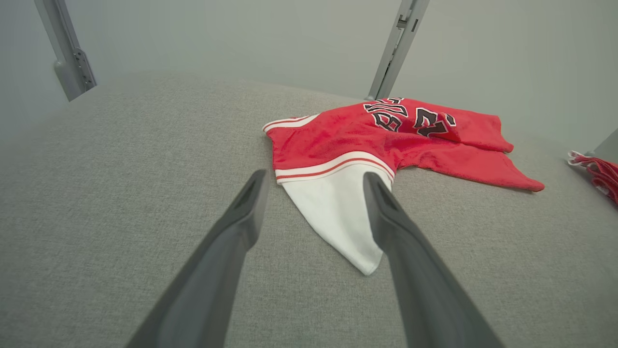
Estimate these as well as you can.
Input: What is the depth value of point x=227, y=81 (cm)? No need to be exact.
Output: Point x=227, y=81 has a depth from the camera of 43 centimetres.
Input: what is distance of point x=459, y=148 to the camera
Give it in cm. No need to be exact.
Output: The distance between the lens and point x=459, y=148 is 36 centimetres.
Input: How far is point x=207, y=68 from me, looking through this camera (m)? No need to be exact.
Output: In camera coordinates, point x=207, y=68 has a depth of 0.78 metres.
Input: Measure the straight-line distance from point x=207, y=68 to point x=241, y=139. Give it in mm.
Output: The real-world distance between point x=207, y=68 and point x=241, y=139 is approximately 610 millimetres.
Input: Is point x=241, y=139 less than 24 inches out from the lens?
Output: yes
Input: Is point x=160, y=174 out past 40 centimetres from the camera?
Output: no
